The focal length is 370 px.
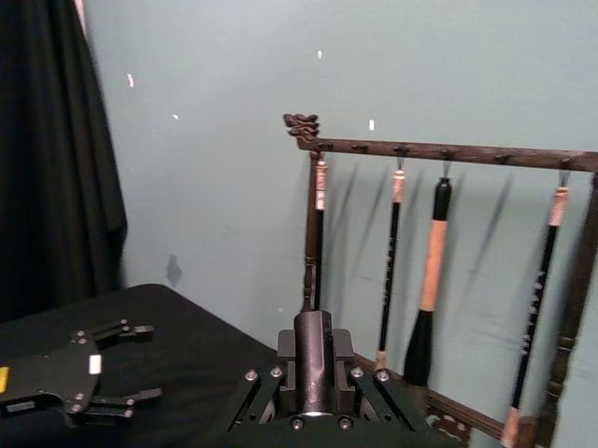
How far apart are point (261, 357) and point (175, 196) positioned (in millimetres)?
373

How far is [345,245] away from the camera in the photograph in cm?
46.9

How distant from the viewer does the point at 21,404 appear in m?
0.302

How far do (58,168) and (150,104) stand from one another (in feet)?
0.986

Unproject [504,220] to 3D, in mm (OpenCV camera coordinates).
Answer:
(190, -3, 336)

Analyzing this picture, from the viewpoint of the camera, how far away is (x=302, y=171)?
50.5cm

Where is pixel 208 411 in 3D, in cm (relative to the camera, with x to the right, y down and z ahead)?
(-11.2, 23.9, 46.7)

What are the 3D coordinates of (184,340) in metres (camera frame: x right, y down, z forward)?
(-0.191, 0.197, 0.623)

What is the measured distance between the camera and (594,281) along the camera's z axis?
11.62 inches

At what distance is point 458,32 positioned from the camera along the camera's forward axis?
33.5 centimetres

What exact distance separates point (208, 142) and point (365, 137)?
32.3cm

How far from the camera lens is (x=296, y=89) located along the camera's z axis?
19.09 inches

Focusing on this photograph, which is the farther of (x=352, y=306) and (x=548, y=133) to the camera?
(x=352, y=306)

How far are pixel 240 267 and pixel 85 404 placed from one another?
352 mm

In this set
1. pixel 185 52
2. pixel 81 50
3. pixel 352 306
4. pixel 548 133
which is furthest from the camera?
pixel 81 50

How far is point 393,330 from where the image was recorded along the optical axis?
0.439 meters

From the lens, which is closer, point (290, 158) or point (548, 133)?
point (548, 133)

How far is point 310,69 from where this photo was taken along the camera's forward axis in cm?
46.3

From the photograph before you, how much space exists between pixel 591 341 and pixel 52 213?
3.358ft

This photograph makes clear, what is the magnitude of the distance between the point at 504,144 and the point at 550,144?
0.117 ft

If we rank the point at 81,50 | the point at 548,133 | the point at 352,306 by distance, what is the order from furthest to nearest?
the point at 81,50
the point at 352,306
the point at 548,133

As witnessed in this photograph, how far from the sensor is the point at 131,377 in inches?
20.95

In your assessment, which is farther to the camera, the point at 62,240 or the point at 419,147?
the point at 62,240
